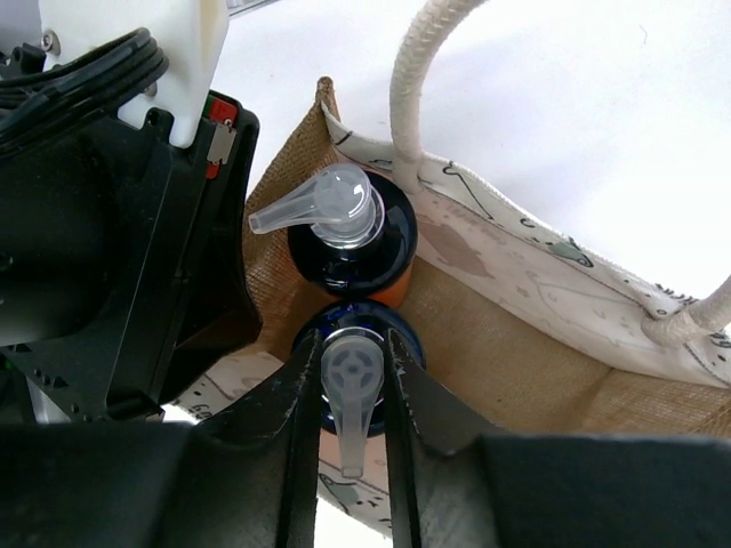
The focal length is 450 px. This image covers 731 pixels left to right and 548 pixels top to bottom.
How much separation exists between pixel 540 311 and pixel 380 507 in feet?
0.490

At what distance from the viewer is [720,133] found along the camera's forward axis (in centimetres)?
32.0

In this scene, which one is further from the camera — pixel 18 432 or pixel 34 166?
pixel 34 166

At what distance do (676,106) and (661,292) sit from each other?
0.253 metres

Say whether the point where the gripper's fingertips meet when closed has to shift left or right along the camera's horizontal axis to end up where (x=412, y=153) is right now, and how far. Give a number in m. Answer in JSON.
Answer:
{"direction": "right", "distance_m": 0.021}

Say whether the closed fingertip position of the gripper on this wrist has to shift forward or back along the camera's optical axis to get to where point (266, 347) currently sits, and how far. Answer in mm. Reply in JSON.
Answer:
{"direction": "forward", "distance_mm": 105}

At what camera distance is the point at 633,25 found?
340 mm

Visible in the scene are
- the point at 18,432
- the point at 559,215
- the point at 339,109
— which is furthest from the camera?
the point at 339,109

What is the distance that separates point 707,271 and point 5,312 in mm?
376

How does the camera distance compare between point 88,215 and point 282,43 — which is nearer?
point 88,215

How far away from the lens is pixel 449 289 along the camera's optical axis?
0.308m

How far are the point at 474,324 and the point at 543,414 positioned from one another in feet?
0.237

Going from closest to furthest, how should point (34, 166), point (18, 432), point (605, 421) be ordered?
point (18, 432)
point (34, 166)
point (605, 421)

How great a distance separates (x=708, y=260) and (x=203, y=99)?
1.125 feet

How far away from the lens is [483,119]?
334 millimetres

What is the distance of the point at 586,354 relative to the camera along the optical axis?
287 millimetres

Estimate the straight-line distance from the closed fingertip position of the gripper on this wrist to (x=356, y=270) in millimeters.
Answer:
35

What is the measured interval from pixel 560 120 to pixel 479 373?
7.73 inches

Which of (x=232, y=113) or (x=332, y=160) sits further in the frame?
(x=332, y=160)

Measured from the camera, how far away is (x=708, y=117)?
0.323m

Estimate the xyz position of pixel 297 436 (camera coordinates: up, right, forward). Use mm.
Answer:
(-24, -10, 69)

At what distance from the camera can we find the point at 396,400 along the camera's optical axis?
0.310ft

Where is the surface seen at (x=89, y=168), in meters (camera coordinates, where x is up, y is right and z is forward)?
(0.025, -0.063, 0.102)

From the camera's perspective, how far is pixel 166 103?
99 millimetres

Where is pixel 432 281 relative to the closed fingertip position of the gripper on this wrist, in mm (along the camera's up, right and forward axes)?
(18, 50, 161)

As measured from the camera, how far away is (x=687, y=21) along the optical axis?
337mm

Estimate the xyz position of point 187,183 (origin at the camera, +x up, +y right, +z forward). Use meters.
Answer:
(0.023, -0.042, 0.106)
